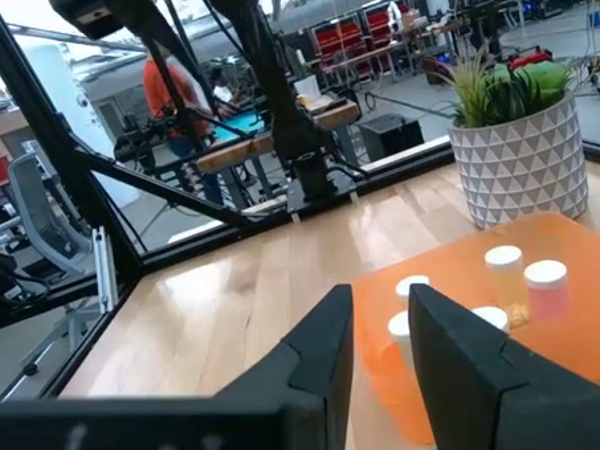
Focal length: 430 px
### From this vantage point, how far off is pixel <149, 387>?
46.2 centimetres

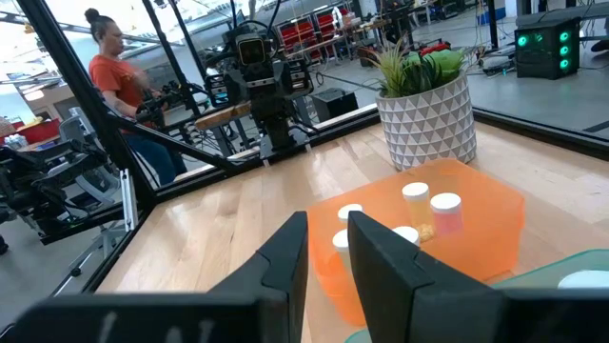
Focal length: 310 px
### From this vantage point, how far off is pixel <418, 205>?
32.0 centimetres

